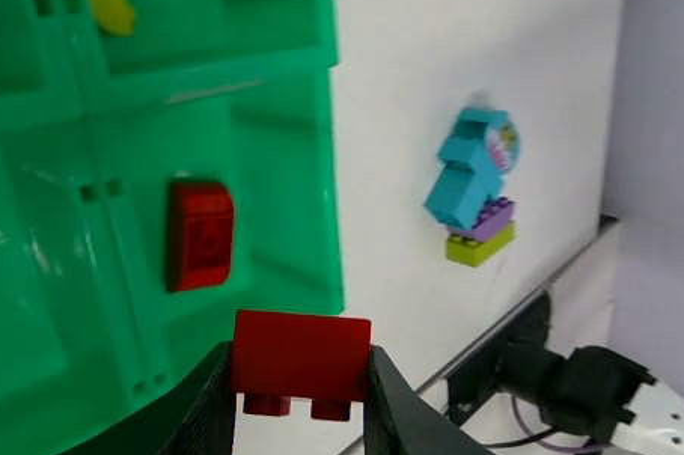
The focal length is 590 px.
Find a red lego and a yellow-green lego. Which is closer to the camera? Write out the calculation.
Red lego: pixel (201, 204), depth ≈ 31.4 cm
Yellow-green lego: pixel (469, 252), depth ≈ 51.4 cm
Compare the depths: 31.4 < 51.4
Closer: red lego
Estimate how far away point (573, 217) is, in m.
0.704
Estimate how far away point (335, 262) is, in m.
0.321
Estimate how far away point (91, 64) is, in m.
0.196
